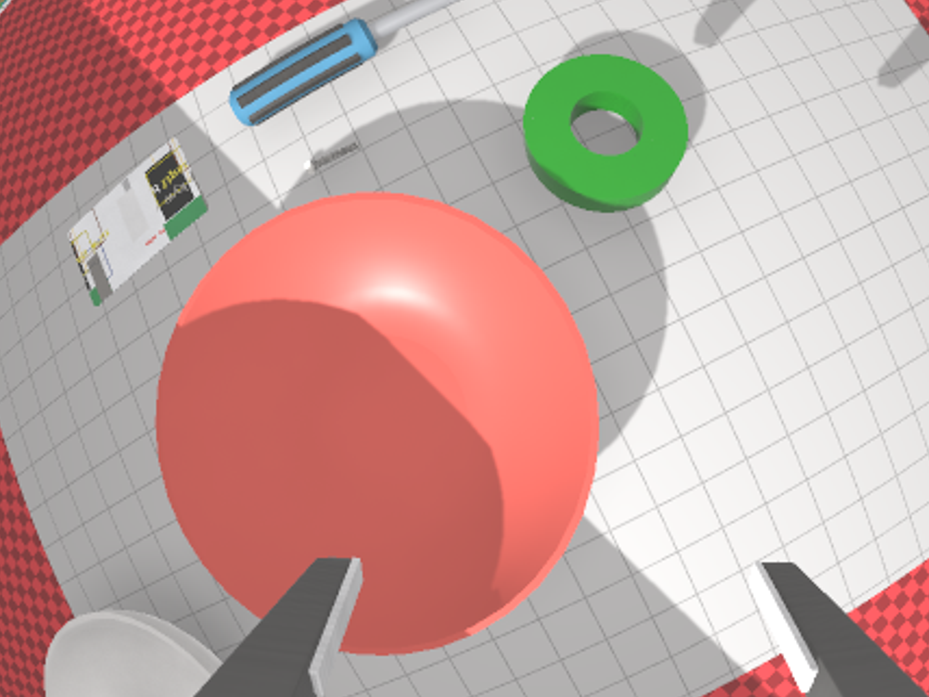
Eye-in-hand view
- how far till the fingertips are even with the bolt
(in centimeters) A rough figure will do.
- Roughly 19cm.
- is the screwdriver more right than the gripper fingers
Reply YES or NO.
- NO.
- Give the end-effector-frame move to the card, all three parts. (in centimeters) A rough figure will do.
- 21cm left, then 7cm up, then 19cm forward.
